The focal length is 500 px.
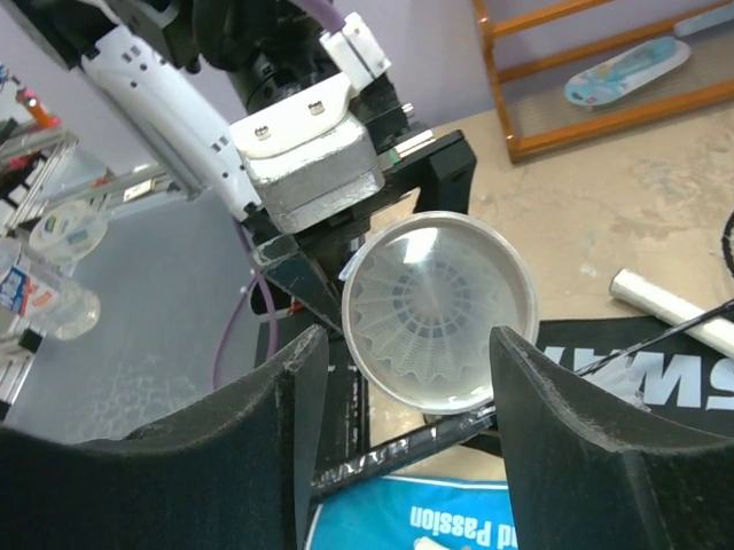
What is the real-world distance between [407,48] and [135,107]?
1.275 feet

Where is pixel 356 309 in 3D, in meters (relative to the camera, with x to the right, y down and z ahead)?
(-0.003, 0.012, 0.170)

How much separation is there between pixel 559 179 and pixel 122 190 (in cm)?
78.3

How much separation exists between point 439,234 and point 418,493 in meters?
0.320

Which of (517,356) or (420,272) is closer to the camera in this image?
(517,356)

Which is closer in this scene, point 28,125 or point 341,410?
point 341,410

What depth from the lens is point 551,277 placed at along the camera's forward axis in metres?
0.510

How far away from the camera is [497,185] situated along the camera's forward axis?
0.622m

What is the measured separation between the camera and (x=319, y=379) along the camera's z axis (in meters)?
0.135

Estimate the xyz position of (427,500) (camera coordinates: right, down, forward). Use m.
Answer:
(0.051, 0.190, 0.412)

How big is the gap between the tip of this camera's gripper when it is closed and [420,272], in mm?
29

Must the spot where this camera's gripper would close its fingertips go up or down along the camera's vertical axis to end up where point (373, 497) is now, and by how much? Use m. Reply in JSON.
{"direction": "down", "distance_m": 0.176}

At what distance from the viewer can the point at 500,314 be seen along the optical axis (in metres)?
0.168

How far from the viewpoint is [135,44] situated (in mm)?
461

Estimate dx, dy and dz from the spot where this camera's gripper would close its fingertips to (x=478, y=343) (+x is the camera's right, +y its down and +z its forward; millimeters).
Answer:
(26, 6, 20)

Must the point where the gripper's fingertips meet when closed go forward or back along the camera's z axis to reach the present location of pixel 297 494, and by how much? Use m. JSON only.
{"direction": "back", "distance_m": 0.041}

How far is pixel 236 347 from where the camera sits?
2.019 ft

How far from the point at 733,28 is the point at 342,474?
0.732 metres

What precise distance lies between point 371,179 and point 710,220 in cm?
46.1

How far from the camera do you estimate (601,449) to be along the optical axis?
0.058 m

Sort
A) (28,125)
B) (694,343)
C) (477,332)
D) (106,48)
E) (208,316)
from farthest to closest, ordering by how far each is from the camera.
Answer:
(28,125) > (208,316) > (106,48) > (694,343) > (477,332)

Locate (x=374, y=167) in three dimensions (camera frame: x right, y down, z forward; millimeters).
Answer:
(3, -37, 174)

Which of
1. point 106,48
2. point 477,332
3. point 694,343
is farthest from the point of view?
point 106,48

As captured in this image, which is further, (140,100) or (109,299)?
(109,299)

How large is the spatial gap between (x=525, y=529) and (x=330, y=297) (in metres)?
0.174

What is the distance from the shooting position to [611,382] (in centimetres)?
40.9

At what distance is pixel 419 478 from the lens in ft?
1.399
